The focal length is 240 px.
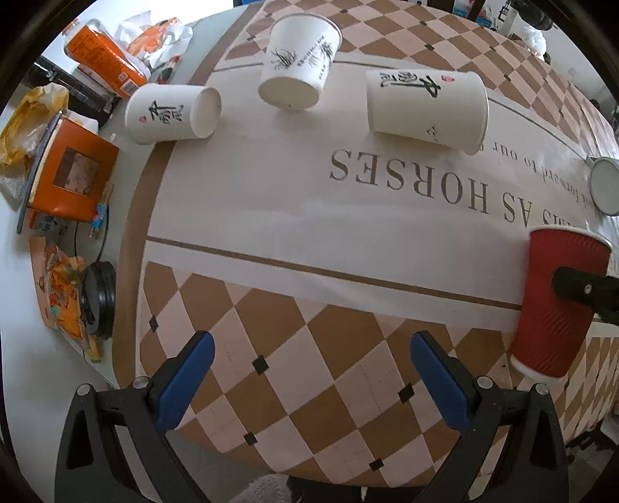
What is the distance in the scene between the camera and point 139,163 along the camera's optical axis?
0.724 feet

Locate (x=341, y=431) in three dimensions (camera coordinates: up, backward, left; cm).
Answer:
(-14.3, -16.4, -2.6)

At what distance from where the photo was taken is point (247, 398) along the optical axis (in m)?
0.178

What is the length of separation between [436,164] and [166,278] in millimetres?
266

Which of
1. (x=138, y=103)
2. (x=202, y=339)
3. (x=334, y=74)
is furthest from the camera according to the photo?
(x=334, y=74)

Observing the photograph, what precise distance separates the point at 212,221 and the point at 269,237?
0.056m

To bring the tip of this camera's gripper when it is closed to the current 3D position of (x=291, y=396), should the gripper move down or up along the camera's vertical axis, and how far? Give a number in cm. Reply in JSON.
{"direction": "down", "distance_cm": 7.5}

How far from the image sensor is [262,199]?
0.189 m

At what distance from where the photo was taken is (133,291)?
0.658ft

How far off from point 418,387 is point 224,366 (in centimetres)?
16.3

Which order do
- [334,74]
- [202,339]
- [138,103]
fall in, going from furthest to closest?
[334,74] > [138,103] > [202,339]

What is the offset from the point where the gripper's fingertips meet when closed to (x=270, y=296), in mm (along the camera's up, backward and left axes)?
(8, -51, 31)

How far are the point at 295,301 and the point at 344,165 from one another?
0.377 ft

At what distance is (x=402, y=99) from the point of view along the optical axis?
0.415ft

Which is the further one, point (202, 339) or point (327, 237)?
point (327, 237)

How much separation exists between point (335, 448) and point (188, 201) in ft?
0.870

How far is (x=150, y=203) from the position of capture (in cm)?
20.7

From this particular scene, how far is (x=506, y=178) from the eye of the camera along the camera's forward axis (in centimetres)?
15.8

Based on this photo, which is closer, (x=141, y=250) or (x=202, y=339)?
(x=202, y=339)

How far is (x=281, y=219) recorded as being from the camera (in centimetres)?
18.5

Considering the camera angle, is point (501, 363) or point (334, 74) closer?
point (501, 363)

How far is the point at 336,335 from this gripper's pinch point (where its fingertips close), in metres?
0.050

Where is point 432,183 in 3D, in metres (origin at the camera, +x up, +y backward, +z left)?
(0.065, -0.170, -0.100)

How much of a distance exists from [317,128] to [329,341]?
17.9 centimetres

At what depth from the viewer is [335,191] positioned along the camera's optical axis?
0.593 ft

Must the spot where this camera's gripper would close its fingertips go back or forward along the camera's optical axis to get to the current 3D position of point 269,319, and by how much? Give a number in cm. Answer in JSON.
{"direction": "forward", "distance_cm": 5.0}

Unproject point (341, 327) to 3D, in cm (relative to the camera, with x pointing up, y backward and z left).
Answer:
(-4.9, -17.2, -2.3)
